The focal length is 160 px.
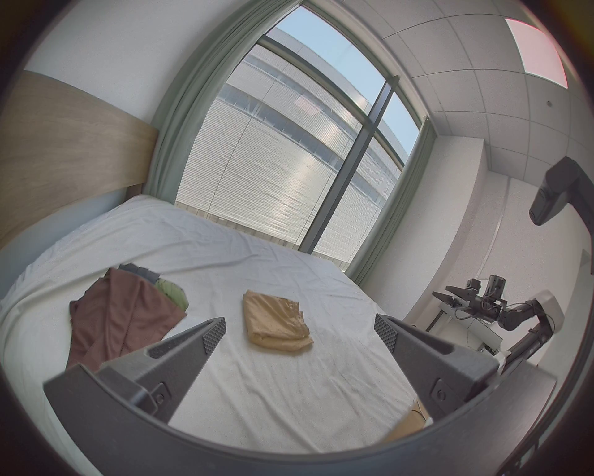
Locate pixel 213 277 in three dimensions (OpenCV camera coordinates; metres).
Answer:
(-0.343, 0.159, 0.614)

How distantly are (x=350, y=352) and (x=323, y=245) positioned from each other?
1.325 metres

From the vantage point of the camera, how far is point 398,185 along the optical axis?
183.7cm

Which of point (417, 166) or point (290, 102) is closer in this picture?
point (290, 102)

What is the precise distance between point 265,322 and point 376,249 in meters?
1.958

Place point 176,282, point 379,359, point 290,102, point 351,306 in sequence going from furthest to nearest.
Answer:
point 290,102, point 351,306, point 379,359, point 176,282

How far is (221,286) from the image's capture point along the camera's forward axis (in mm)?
589

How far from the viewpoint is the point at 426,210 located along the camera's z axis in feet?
5.956

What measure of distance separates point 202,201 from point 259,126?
783 millimetres

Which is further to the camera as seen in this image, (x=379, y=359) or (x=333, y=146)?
(x=333, y=146)

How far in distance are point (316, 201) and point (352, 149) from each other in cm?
72.0

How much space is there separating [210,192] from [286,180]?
676 mm

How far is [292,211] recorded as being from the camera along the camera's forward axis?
1.584 m

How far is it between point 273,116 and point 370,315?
1740 millimetres

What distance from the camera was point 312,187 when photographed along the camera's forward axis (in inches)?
62.42

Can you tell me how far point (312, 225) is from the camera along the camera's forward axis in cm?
175.6

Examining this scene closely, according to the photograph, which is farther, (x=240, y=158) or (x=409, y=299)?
(x=409, y=299)

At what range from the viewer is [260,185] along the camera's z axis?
135.5 centimetres

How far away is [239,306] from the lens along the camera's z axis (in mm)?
546

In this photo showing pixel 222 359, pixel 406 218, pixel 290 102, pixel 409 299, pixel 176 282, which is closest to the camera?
pixel 222 359

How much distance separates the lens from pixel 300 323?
56.3cm

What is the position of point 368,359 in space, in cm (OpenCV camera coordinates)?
(30.8, 51.7, 55.2)

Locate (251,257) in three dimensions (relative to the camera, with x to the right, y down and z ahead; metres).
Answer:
(-0.277, 0.112, 0.961)
